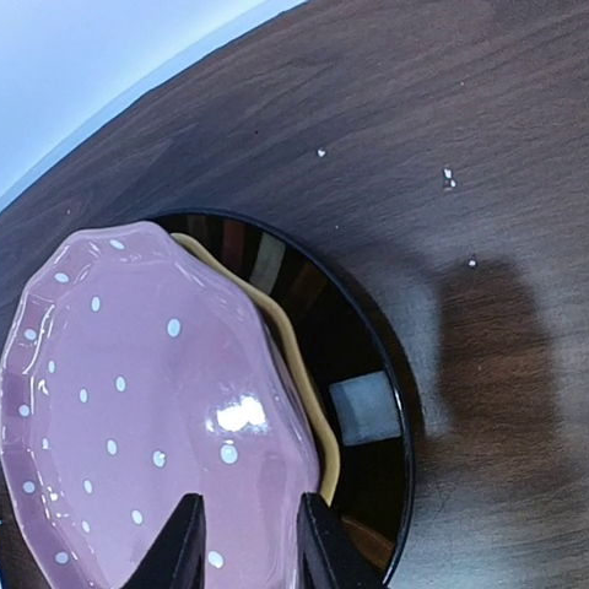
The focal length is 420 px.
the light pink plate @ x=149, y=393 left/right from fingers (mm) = 38 to the left
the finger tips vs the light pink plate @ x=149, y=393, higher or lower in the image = lower
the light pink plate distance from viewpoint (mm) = 154
